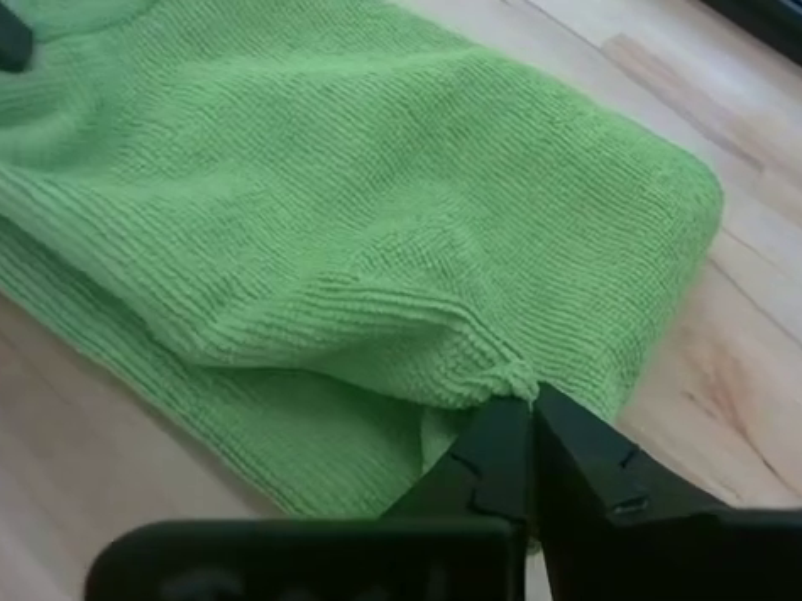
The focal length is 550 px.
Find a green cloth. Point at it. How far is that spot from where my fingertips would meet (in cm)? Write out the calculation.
Where the fingertips would meet: pixel (521, 401), depth ≈ 10.9 cm
Green cloth: pixel (347, 234), depth ≈ 13.0 cm
Ahead = object depth - fingertip depth = 13.0 - 10.9 = 2.1 cm
Right of the fingertips ≈ -3.9 cm
Down from the fingertips ≈ -3.6 cm
Distance = sqrt(ahead^2 + right^2 + down^2) = sqrt(2.1^2 + (-3.9)^2 + (-3.6)^2) = 5.7 cm
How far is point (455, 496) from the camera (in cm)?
6.2
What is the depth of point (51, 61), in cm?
13.4
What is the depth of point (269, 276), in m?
0.119
